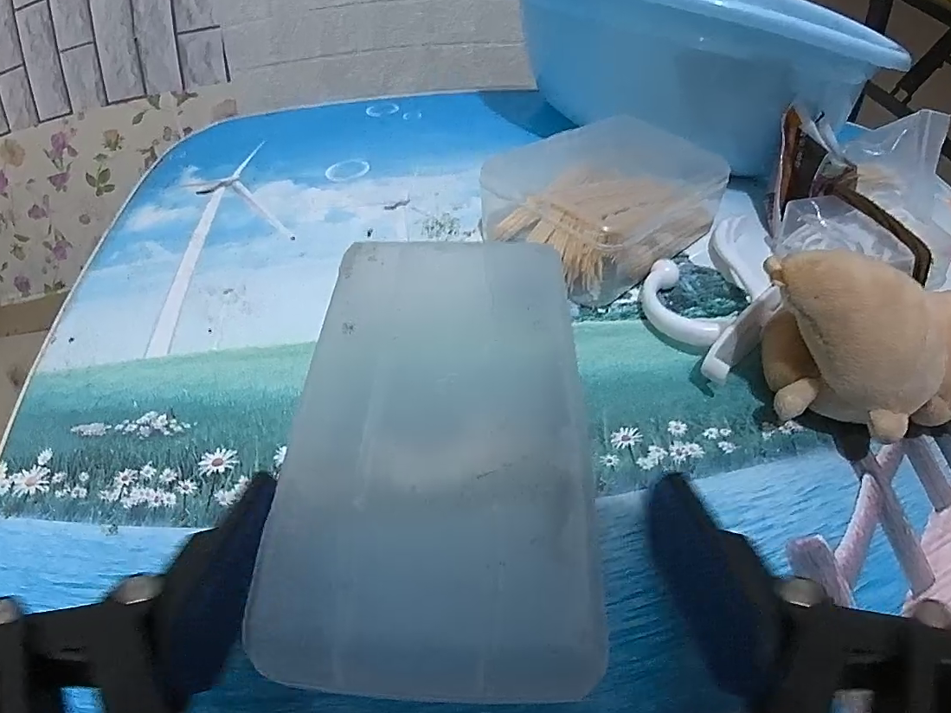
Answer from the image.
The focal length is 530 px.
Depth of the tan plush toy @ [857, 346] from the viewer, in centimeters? I'd say 10.4 cm.
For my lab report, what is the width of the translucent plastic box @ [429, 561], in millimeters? Best guess: 59 mm.
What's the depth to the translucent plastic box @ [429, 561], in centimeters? 8.5 cm, roughly.
